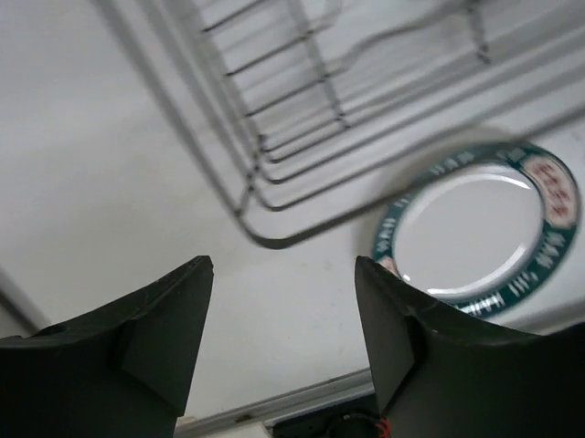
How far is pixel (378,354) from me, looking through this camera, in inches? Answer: Maybe 4.4 inches.
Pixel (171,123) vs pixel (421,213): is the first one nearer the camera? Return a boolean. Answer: True
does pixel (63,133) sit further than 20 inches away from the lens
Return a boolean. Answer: False
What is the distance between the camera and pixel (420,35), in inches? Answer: 10.4 inches from the camera.
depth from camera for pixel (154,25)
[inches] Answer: Maybe 9.7 inches.
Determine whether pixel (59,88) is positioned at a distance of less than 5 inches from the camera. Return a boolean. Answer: False
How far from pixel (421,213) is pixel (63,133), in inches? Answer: 12.2 inches or so.
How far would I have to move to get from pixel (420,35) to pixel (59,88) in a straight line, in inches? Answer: Straight line: 10.6 inches.
